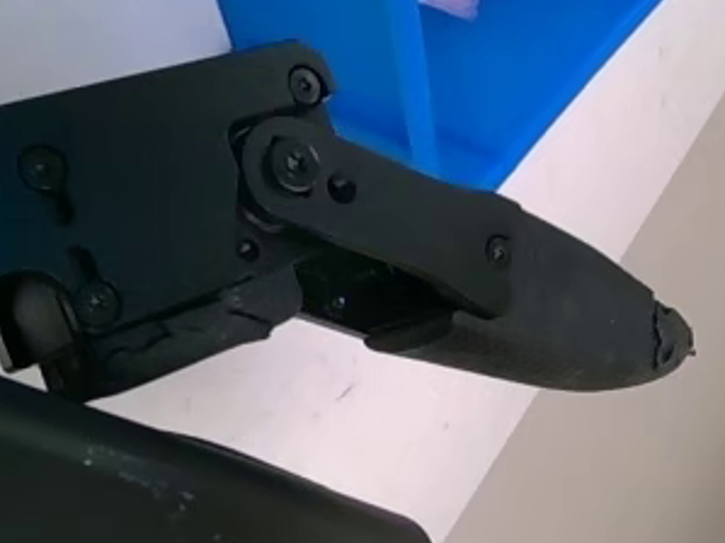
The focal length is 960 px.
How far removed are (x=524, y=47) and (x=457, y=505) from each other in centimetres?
32.7

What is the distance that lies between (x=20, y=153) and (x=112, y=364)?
20mm

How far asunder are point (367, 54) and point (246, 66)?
149mm

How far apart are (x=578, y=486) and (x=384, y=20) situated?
402 mm

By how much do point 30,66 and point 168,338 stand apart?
0.162 m

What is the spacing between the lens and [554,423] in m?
0.566

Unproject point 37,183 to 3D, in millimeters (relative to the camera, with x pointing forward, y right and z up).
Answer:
(76, -26, 7)

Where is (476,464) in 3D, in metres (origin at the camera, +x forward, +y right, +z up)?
(0.553, 0.066, -0.112)

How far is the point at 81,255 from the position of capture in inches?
3.09

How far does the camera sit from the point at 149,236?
0.081m

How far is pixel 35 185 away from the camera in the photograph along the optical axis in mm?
76

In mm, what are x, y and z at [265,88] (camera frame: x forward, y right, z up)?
(87, -9, 17)

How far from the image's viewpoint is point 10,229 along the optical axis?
7.4 centimetres

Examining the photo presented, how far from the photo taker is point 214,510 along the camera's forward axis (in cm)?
7.0

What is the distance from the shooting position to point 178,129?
8.2 centimetres

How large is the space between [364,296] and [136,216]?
32 millimetres

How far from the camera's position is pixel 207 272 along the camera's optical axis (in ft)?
0.274

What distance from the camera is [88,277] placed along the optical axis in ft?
0.259
